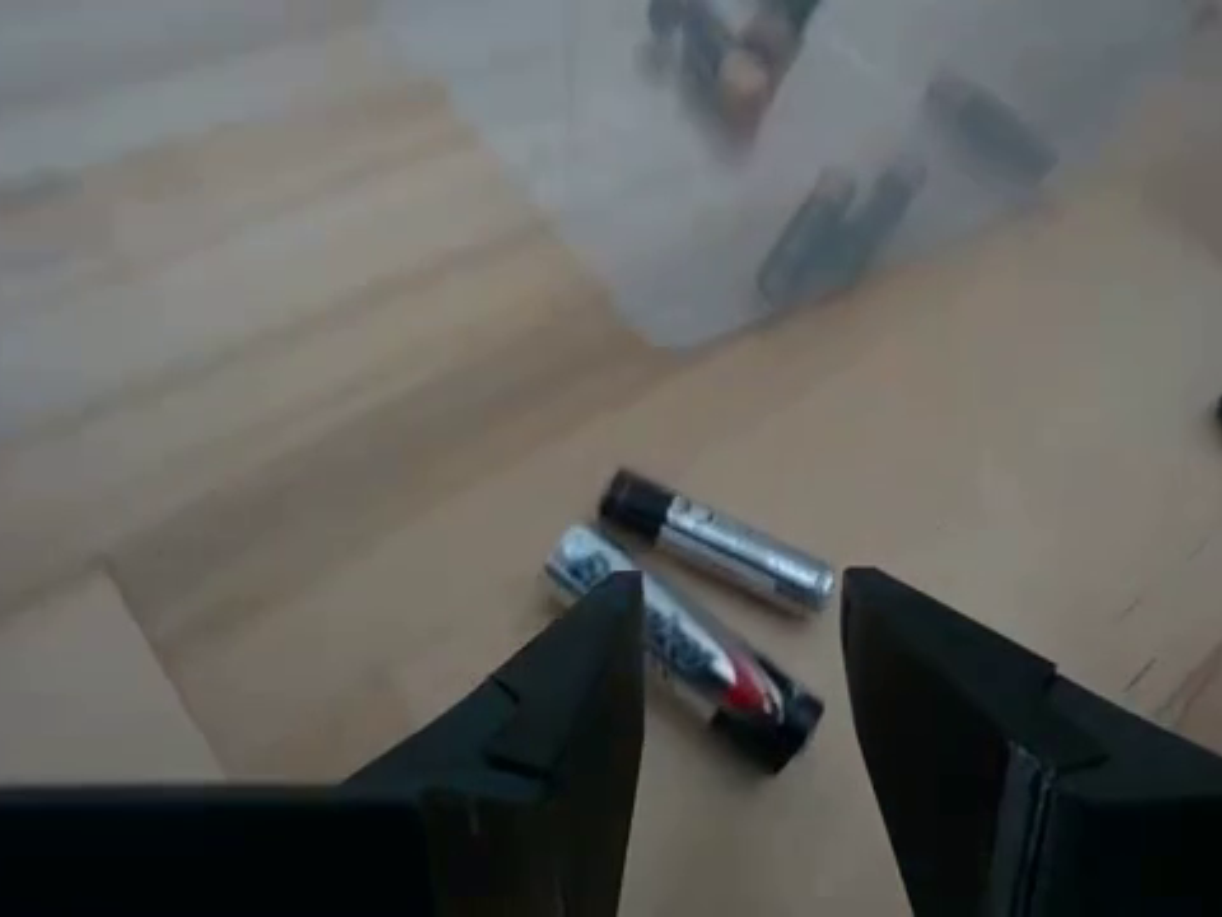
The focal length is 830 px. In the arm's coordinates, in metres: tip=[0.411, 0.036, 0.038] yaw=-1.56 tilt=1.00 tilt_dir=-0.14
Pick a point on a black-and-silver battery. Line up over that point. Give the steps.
Black-and-silver battery: pixel (749, 701)
Going straight down, the gripper lands at: (686, 678)
Gap right in the image: about 0.010 m
Gap up in the image: about -0.003 m
Image right, in the arm's axes = (cos(yaw), sin(yaw)) = (cos(-1.56), sin(-1.56)) = (0.011, -1.000)
Image up, in the arm's axes = (-sin(yaw), cos(yaw)) = (1.000, 0.011)
Move = gap right * image right + gap up * image up = 0.010 * (0.011, -1.000) + (-0.003) * (1.000, 0.011) = (-0.003, -0.010) m
New position = tip + move = (0.411, 0.036) + (-0.003, -0.010) = (0.408, 0.026) m
Length of the move = sqrt((-0.003)^2 + (-0.010)^2) = 0.010 m
Lined up already (within 0.02 m)? 0.010 < 0.02, so yes
